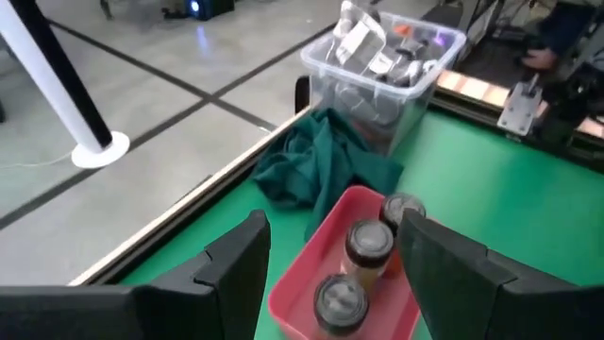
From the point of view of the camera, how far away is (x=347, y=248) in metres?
0.29

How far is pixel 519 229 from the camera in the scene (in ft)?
1.38

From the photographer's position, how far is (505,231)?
41.8 cm

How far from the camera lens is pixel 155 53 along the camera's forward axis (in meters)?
2.74

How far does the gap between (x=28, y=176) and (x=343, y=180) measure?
6.580 feet

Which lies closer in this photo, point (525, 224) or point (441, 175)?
point (525, 224)

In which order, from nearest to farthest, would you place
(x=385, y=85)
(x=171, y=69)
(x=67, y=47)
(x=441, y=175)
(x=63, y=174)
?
(x=385, y=85) → (x=441, y=175) → (x=63, y=174) → (x=171, y=69) → (x=67, y=47)

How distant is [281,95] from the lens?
2269mm

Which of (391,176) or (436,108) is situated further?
(436,108)

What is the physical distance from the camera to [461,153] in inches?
20.84

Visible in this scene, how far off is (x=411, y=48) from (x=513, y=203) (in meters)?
0.28

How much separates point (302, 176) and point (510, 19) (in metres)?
2.99

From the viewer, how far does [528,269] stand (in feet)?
0.21

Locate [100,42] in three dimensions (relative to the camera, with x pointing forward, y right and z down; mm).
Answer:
(2885, -1951, -1240)

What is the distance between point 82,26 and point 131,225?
9.429 feet

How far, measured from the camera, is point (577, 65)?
45.2cm

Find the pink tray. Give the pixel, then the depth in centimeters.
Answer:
[326, 240], 36.6 centimeters

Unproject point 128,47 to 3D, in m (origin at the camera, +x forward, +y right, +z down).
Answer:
(2.829, -1.646, -1.170)
